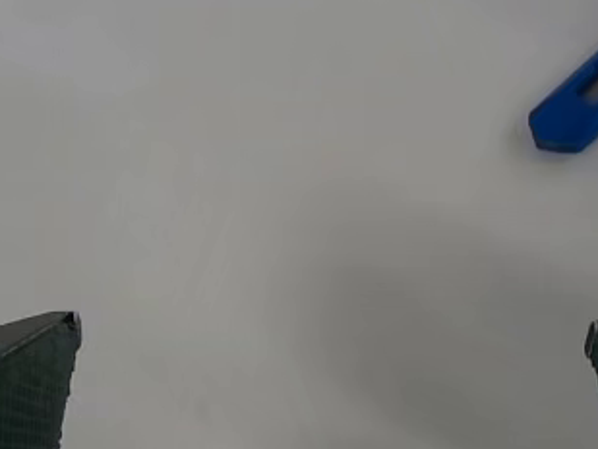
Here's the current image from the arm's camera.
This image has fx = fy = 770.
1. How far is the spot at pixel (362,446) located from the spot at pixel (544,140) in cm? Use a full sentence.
Taking depth into account, the spot at pixel (362,446) and the spot at pixel (544,140) are 7.5 centimetres apart.
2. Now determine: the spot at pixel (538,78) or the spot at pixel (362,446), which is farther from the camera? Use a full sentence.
Measured from the camera, the farther of the spot at pixel (538,78) and the spot at pixel (362,446) is the spot at pixel (538,78).
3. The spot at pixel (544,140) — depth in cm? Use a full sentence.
From the viewpoint of this photo, the spot at pixel (544,140) is 16.4 centimetres away.
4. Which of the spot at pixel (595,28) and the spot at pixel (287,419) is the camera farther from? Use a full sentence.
Comparing the spot at pixel (595,28) with the spot at pixel (287,419), the object at greater depth is the spot at pixel (595,28).
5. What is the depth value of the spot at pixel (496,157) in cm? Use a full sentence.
The distance from the camera to the spot at pixel (496,157) is 17.4 centimetres.
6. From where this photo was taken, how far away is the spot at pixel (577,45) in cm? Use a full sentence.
The spot at pixel (577,45) appears at a camera distance of 18.7 centimetres.
